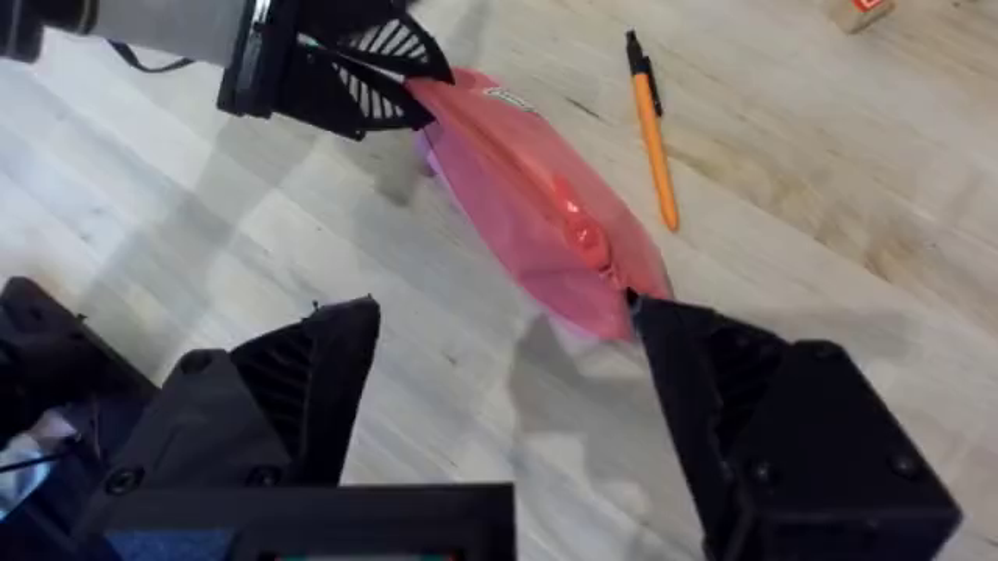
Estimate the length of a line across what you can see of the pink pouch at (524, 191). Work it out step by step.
Real span ~ 18.1 cm
Edge pixels: (423, 79), (624, 303)
Apparent span = sqrt((624 - 423)**2 + (303 - 79)**2) = 301 px
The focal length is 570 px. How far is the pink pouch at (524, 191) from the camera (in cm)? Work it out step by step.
Depth = focal length * real span / apparent span = 570 * 18.1 / 301 = 34.3 cm
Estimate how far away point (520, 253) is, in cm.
36.4
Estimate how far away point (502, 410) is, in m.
0.417
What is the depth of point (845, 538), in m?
0.100
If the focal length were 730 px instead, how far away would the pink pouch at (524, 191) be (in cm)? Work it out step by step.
Depth = focal length * real span / apparent span = 730 * 18.1 / 301 = 43.9 cm
